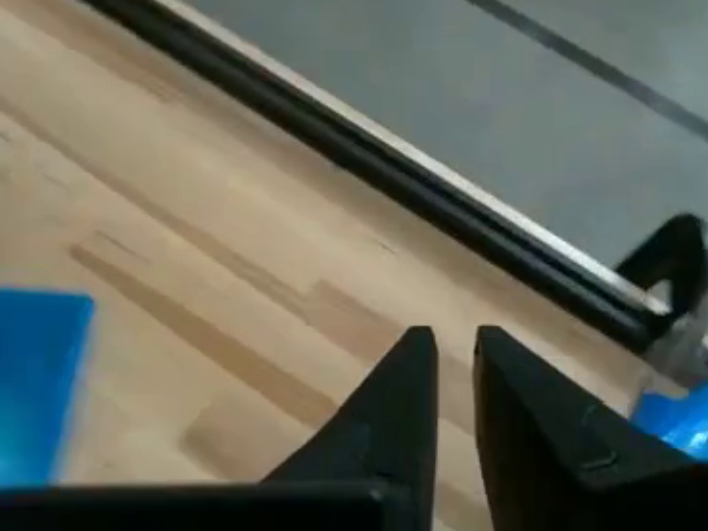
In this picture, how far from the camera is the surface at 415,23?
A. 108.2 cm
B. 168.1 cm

B

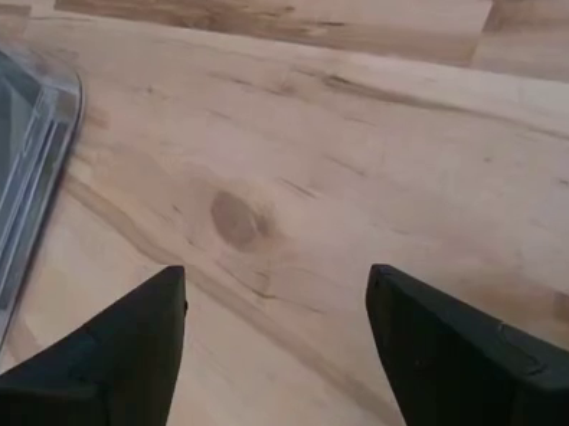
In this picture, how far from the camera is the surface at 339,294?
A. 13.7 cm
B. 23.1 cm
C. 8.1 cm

A

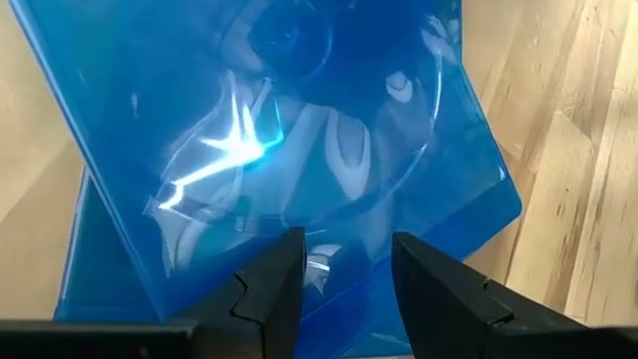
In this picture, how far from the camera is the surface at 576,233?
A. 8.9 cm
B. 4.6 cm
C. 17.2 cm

C

